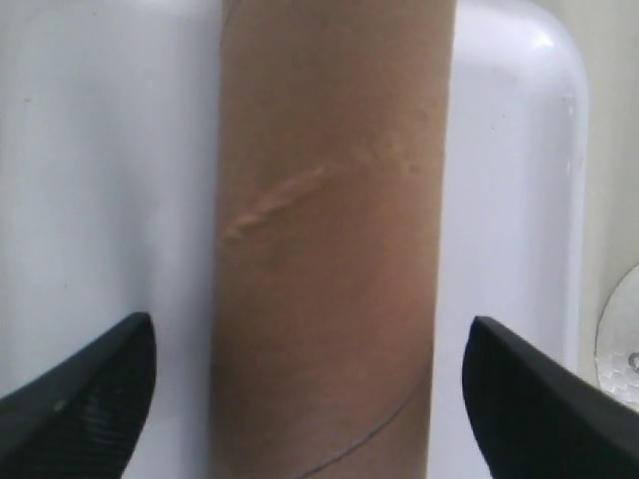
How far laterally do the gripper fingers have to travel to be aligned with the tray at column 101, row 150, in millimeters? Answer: Left 51 mm.
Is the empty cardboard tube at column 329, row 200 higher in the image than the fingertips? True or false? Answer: True.
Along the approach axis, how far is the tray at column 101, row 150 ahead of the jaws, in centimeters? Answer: 1.6 cm.
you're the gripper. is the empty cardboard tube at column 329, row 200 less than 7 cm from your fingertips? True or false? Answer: True.
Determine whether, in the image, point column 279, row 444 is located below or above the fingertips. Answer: Below.
